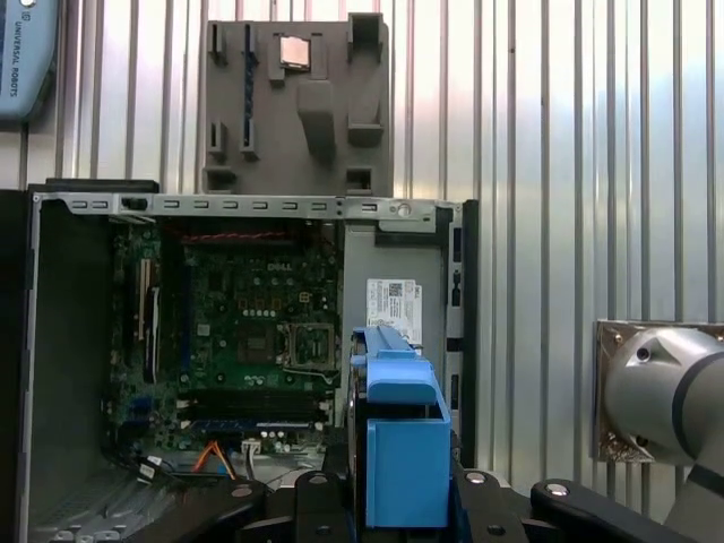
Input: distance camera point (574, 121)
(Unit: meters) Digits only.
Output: 0.525
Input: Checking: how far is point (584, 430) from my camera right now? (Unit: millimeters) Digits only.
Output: 513
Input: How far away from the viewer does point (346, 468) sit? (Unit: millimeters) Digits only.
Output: 128
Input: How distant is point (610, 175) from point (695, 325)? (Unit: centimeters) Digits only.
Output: 19.7
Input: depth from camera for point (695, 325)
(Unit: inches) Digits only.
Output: 20.0
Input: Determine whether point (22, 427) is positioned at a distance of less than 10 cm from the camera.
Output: No
